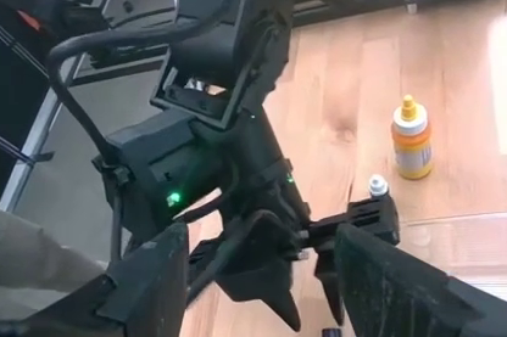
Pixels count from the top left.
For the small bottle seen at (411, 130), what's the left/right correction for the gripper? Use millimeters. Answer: It comes to 158mm to the right.
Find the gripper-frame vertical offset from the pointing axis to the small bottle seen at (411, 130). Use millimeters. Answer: It's 22mm down.
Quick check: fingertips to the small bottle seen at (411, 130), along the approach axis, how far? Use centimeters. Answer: The small bottle seen at (411, 130): 25.2cm.
